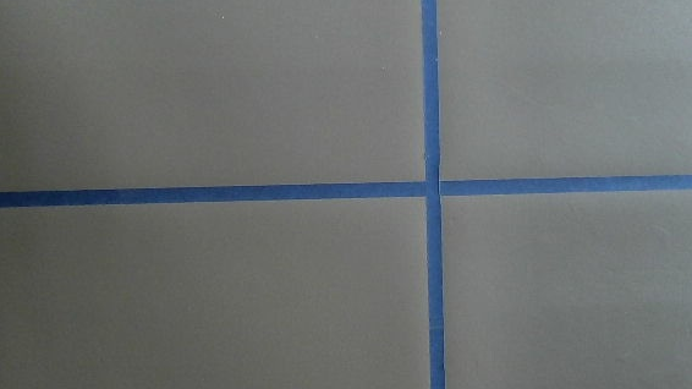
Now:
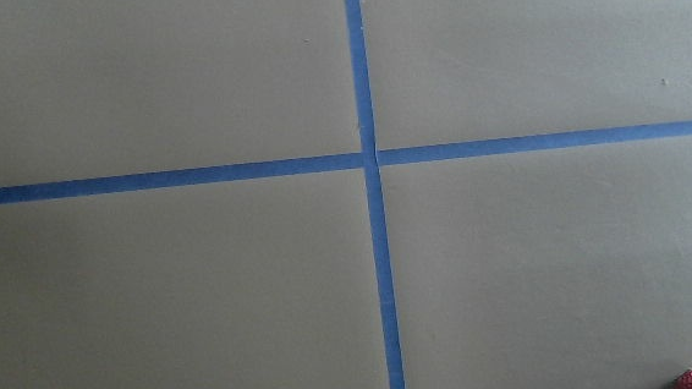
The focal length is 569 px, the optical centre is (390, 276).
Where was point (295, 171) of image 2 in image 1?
[360, 195]
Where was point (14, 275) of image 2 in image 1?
[97, 271]
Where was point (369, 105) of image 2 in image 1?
[437, 136]
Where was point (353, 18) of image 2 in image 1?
[430, 50]
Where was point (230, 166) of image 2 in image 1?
[300, 186]
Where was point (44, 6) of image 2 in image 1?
[139, 21]
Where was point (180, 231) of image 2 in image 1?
[249, 243]
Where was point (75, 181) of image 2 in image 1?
[157, 189]
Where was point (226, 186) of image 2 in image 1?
[295, 204]
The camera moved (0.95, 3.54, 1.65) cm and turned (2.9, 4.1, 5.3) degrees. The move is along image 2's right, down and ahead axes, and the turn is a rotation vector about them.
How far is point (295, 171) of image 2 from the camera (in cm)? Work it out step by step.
Same point in image 1: (360, 195)
Lens distortion: small
Corrected for the turn = (360, 195) rotated by (-2.9, -4.1, -5.3) degrees = (313, 229)
Parallax in y = 229 - 171 = 58 px
Pixels from centre = 229 - 276 = -47 px
Depth = (focal length * move down - pixels from centre * move ahead) / parallax = (569 * 3.54 - (-47) * 1.65) / 58 = (2014.26 - (-77.55)) / 58 = 2091.81 / 58 = 36.1 cm
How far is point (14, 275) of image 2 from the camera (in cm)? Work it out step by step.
Same point in image 1: (97, 271)
Lens distortion: small
Corrected for the turn = (97, 271) rotated by (-2.9, -4.1, -5.3) degrees = (45, 330)
Parallax in y = 330 - 275 = 55 px
Pixels from centre = 330 - 276 = 54 px
Depth = (focal length * move down - pixels from centre * move ahead) / parallax = (569 * 3.54 - 54 * 1.65) / 55 = (2014.26 - 89.1) / 55 = 1925.16 / 55 = 35.0 cm
